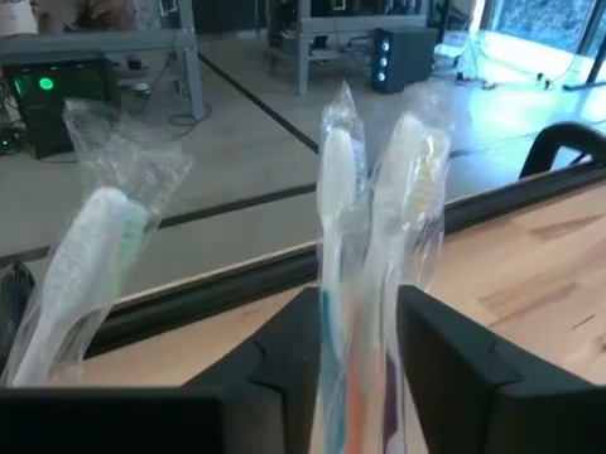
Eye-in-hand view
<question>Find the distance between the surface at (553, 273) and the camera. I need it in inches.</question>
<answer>12.9 in.</answer>
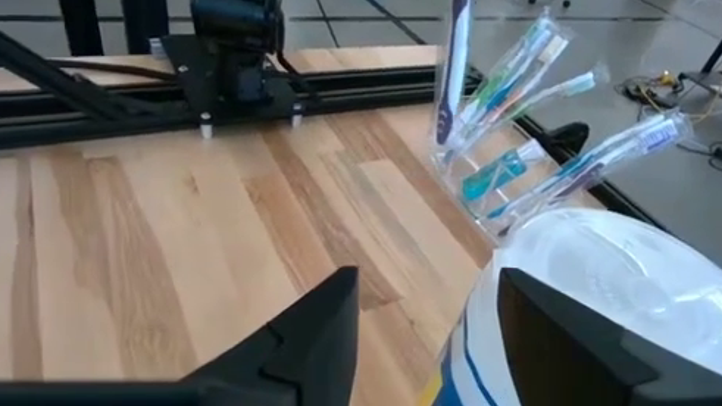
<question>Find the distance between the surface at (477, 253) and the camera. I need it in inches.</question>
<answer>18.6 in.</answer>
